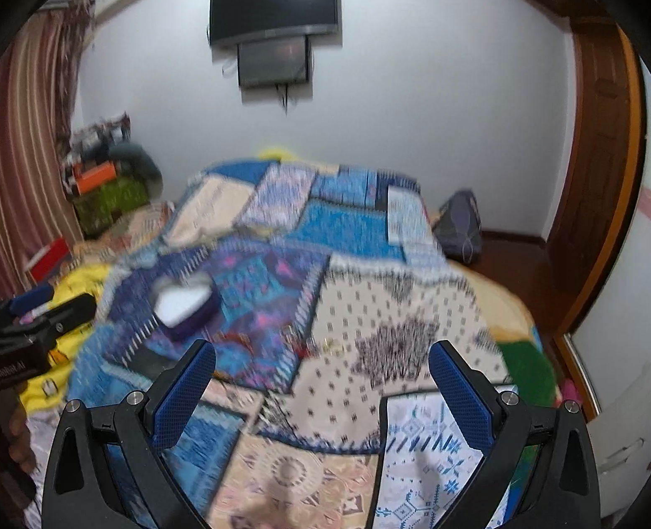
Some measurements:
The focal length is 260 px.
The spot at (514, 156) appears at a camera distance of 1.277 m.
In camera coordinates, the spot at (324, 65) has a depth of 1.106 m.
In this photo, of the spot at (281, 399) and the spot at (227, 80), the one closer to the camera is the spot at (281, 399).
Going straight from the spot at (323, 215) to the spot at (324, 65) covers 1.058 m.
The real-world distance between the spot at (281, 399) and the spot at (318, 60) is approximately 1.525 m.
